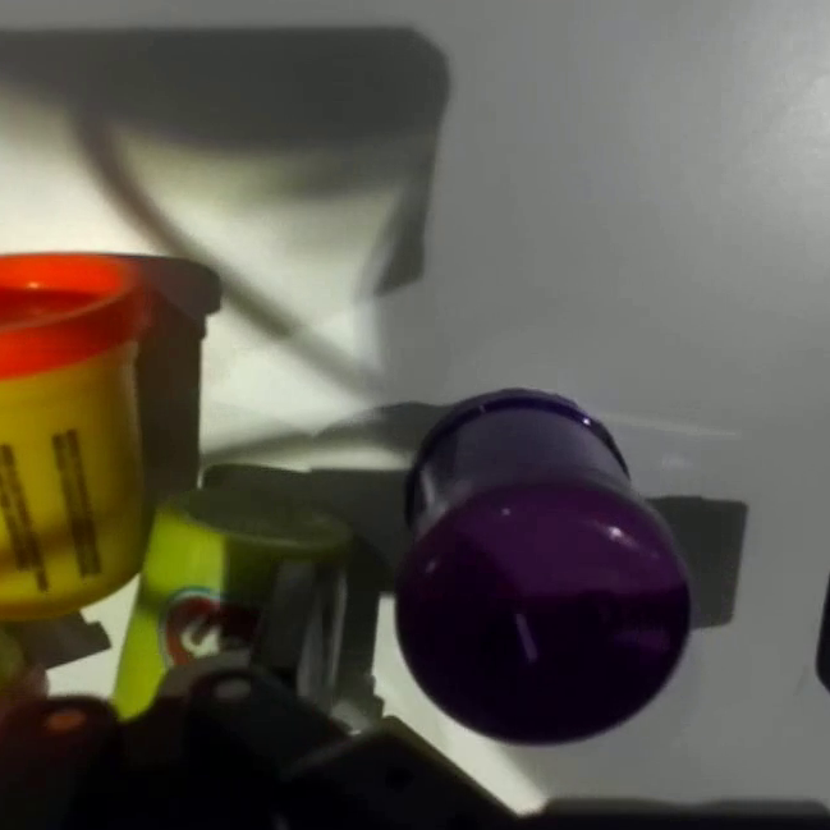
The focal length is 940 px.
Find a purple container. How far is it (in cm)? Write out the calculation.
Pixel: (544, 579)
Edge pixels: (402, 566), (683, 566)
Span in pixels = 683 - 402 = 281 px
True span: about 4.3 cm
Depth = focal length * true span / span in pixels = 940 * 4.3 / 281 = 14.4 cm
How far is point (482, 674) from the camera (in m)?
0.148
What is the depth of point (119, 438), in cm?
16.3
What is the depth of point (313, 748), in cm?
9.8
